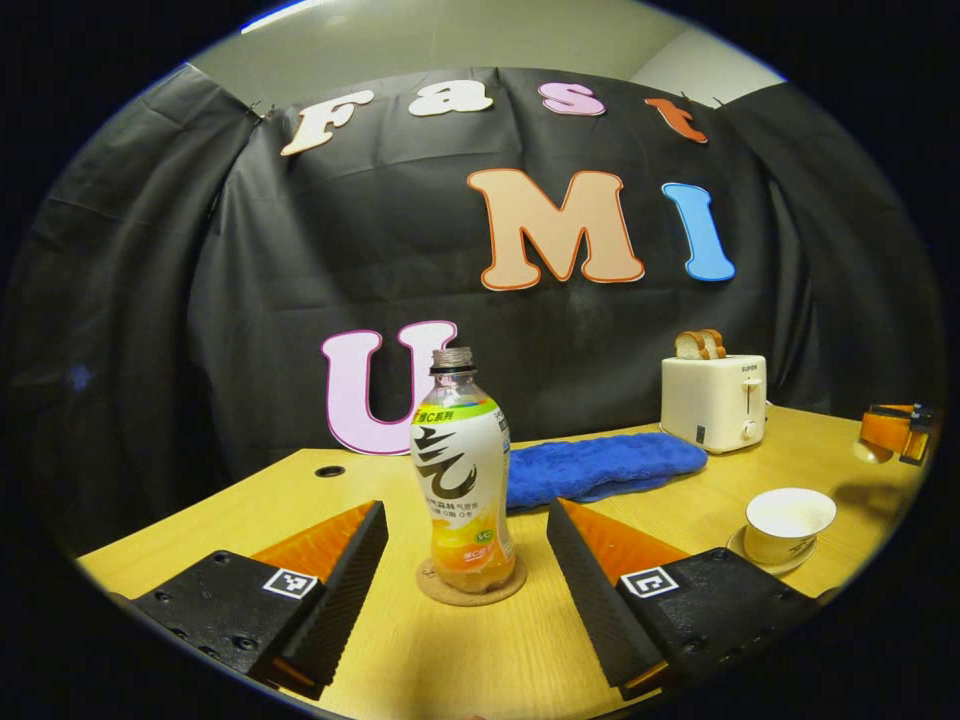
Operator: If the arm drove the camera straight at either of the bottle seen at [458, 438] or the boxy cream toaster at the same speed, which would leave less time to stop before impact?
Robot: the bottle
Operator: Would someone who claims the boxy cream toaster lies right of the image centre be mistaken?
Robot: no
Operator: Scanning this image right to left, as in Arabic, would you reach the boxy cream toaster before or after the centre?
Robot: before
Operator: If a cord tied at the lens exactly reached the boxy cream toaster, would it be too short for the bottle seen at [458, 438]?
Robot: no
